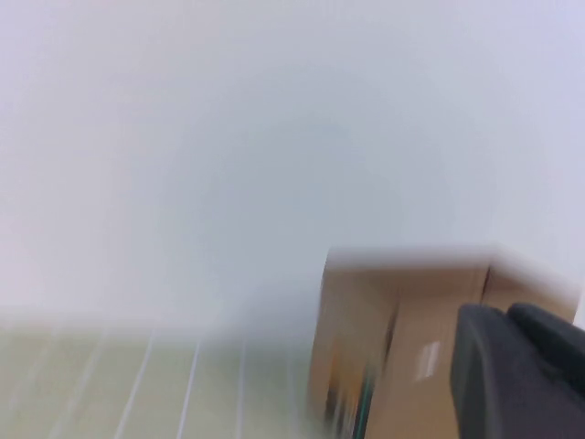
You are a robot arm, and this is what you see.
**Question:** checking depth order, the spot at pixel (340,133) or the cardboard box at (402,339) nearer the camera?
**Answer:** cardboard box at (402,339)

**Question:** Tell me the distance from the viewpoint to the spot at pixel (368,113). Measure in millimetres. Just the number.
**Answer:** 538

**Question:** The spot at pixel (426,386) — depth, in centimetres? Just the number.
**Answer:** 42.7

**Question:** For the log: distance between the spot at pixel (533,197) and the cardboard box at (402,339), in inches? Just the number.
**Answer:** 10.9

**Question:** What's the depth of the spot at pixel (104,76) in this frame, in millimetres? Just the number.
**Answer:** 505

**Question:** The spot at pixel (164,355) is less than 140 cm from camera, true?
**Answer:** Yes.

